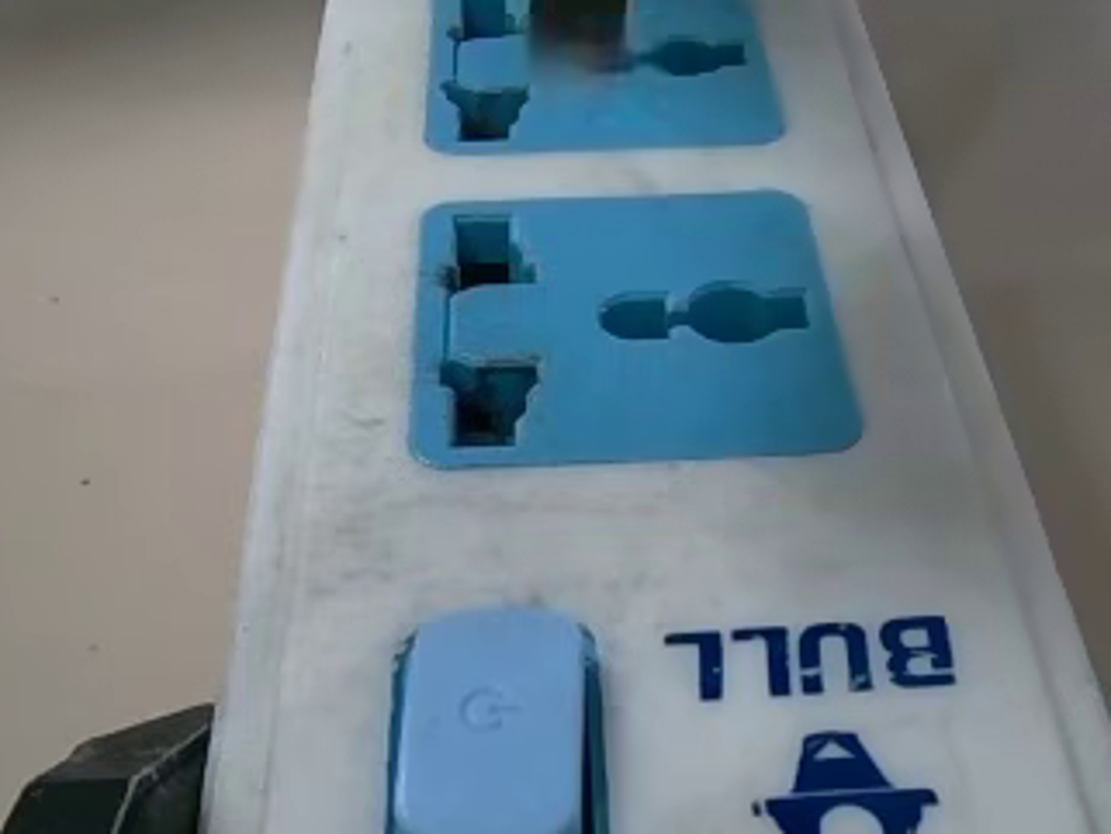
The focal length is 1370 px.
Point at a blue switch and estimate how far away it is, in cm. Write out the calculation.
Position in the image: (493, 724)
Edge pixels: (396, 745), (587, 749)
Size in the image = sqrt((587 - 396)**2 + (749 - 745)**2) = 191 px
Real size ~ 1.1 cm
Depth = focal length * real size / size in the image = 1370 * 1.1 / 191 = 7.9 cm
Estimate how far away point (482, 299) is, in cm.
10.6
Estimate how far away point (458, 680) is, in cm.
8.0
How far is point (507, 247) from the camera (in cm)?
11.3
